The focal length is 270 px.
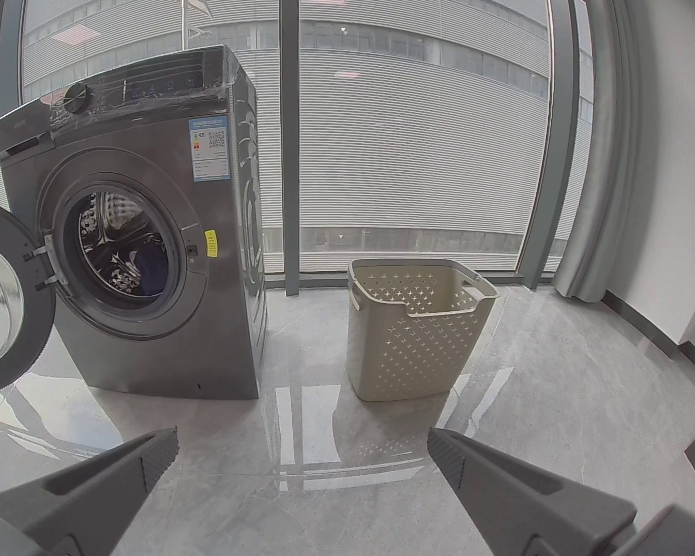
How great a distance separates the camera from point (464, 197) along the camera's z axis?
1.370 meters

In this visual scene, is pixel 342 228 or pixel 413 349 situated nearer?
pixel 413 349

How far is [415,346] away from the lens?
0.661 m

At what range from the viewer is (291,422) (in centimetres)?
64.8

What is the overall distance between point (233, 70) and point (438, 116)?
105.9 cm

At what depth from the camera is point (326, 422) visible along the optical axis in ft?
2.174

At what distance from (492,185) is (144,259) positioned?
1.607m

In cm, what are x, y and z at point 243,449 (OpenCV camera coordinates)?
(-24.3, 42.5, 55.0)

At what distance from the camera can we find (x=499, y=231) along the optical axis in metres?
1.530

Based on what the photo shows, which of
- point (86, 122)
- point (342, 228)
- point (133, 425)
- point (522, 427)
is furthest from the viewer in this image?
point (342, 228)

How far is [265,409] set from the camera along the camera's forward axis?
670mm

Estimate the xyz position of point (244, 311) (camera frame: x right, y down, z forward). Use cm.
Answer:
(-22.0, 7.0, 54.4)

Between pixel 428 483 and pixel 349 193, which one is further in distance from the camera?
pixel 349 193

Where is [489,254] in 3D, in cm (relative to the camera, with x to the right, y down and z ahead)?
(87.6, -14.8, 158.7)

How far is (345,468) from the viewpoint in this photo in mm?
546

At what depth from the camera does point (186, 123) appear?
365 mm

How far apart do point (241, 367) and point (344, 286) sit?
32.86 inches

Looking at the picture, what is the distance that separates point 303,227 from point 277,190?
0.705ft

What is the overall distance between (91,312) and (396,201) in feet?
4.184

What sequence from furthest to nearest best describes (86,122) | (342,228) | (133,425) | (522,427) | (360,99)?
(342,228) > (360,99) > (522,427) > (133,425) > (86,122)

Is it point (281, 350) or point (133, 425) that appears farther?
point (281, 350)

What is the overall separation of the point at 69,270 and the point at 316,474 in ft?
2.510

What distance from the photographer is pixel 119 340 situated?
0.515m
